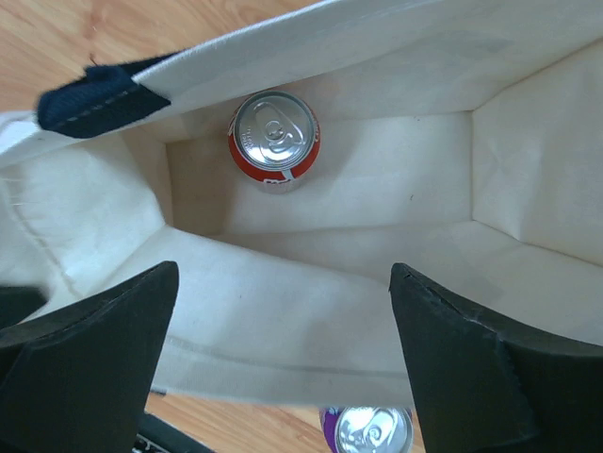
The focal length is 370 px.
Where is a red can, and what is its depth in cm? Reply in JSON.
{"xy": [274, 141], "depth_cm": 24.3}
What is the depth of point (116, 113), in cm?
13.3
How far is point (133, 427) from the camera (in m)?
0.112
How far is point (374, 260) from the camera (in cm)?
36.1
